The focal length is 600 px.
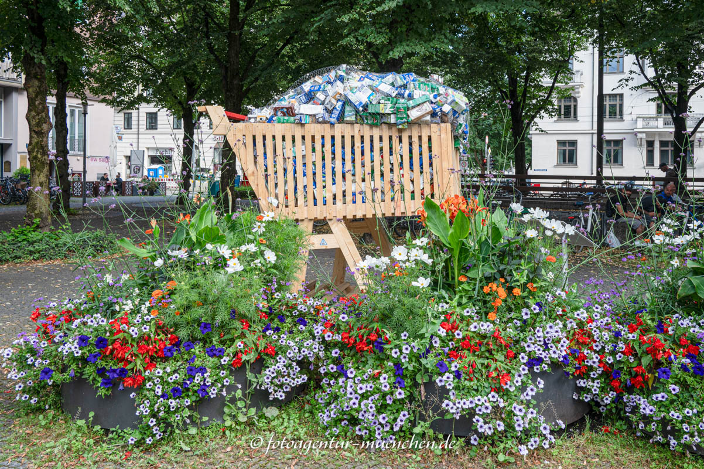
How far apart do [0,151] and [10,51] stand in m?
27.1

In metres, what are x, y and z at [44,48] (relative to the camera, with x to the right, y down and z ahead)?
(-5.43, -3.28, 10.62)

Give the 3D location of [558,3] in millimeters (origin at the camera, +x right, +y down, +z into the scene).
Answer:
(4716, -5278, 13750)

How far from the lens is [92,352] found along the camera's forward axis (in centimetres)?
290

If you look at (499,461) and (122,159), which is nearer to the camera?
(499,461)

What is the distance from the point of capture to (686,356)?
2.74 metres

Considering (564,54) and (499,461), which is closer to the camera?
(499,461)

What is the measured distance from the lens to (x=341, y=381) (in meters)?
2.91

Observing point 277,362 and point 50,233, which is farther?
point 50,233

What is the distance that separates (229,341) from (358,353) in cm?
66

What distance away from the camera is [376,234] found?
4945 millimetres

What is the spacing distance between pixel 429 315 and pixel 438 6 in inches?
347

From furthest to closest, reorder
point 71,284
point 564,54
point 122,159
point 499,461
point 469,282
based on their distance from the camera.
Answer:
point 122,159
point 564,54
point 71,284
point 469,282
point 499,461

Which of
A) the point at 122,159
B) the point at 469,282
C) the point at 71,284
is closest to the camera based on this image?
the point at 469,282

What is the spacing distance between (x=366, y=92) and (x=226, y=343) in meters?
2.03

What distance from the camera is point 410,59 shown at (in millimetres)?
12961

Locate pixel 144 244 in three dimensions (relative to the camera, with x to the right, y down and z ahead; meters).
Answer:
(-1.21, 0.06, 3.51)

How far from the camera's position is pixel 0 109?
33875 millimetres

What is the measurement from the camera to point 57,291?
6.93 metres

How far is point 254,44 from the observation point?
16531mm

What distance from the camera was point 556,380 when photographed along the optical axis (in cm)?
290

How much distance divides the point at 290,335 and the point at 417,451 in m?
0.90

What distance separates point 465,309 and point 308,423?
3.19 feet
